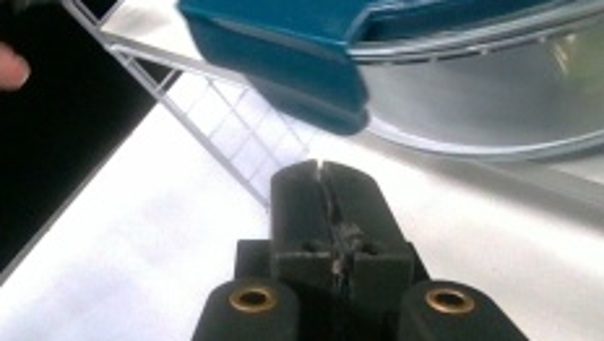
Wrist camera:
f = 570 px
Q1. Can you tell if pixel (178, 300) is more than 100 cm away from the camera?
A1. Nope

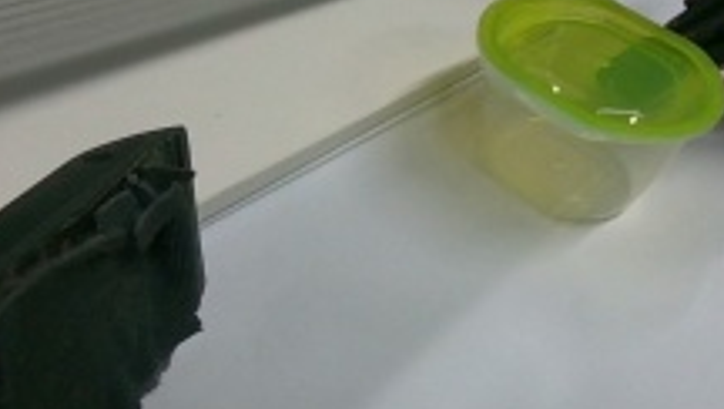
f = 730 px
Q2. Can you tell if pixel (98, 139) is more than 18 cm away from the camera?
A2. Yep

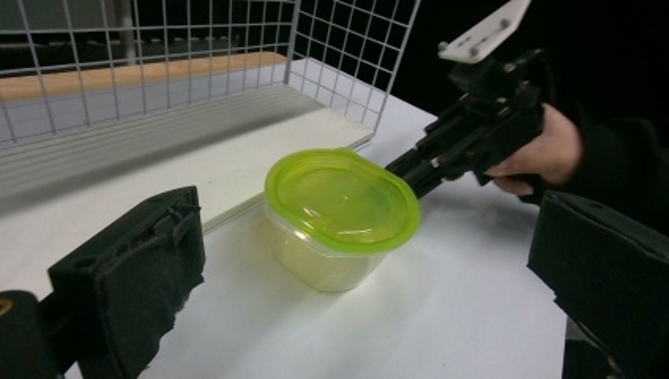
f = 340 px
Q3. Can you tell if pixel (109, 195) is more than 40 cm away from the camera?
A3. Nope

